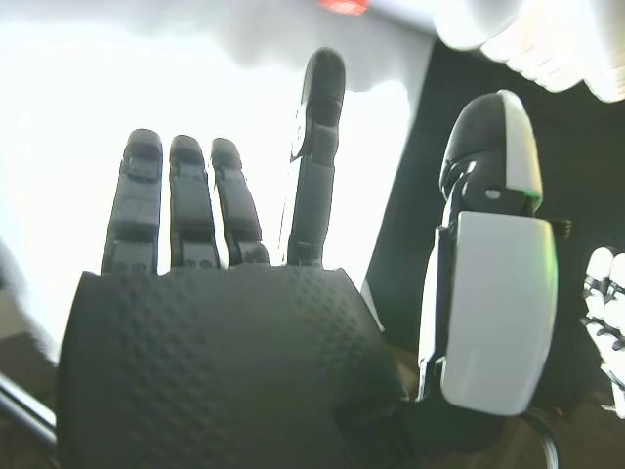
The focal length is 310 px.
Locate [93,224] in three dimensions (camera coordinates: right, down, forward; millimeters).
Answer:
(-233, -29, 320)

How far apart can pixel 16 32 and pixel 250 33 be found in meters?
0.216

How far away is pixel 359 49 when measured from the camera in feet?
1.393

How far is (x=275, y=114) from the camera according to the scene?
0.392 meters

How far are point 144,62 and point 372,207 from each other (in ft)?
1.317

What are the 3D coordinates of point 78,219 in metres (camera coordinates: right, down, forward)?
(-0.242, -0.033, 0.310)

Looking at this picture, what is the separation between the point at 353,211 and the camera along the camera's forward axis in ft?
1.780

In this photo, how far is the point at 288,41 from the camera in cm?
36.8

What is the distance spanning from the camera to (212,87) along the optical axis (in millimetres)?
340

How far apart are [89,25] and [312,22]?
24.5 cm

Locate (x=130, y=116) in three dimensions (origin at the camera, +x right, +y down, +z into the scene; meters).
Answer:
(-0.186, -0.137, 0.306)

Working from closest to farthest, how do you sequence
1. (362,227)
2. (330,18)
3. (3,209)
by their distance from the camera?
(3,209) < (330,18) < (362,227)

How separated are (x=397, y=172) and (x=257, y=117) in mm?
297

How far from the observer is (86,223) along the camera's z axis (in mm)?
316

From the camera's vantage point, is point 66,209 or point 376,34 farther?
point 376,34

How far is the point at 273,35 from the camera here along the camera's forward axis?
35.6cm

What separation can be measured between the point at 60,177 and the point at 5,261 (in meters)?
0.099

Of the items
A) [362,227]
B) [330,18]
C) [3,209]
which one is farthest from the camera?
[362,227]

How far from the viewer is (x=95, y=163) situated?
0.303 metres

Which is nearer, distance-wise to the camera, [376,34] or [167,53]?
[167,53]

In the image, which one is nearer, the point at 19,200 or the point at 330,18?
the point at 19,200

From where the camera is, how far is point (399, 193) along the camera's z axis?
58.9 centimetres

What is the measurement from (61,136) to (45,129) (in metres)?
0.013
